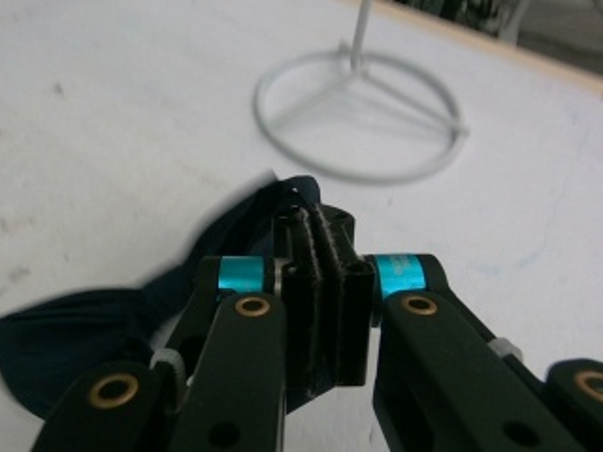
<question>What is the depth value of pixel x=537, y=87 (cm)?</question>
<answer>The z-distance from the camera to pixel x=537, y=87 is 31.0 centimeters.</answer>
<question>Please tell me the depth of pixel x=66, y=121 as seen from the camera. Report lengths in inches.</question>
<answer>Looking through the camera, pixel x=66, y=121 is about 9.5 inches away.</answer>
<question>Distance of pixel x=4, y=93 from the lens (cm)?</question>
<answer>The camera sees pixel x=4, y=93 at a depth of 25.2 centimeters.</answer>
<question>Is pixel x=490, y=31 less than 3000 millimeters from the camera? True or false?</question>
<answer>true</answer>
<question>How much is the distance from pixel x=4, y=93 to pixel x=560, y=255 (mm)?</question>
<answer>The estimated distance from pixel x=560, y=255 to pixel x=4, y=93 is 342 millimeters.</answer>
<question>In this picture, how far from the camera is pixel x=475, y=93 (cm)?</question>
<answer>Along the camera's viewing axis, pixel x=475, y=93 is 29.9 centimeters out.</answer>
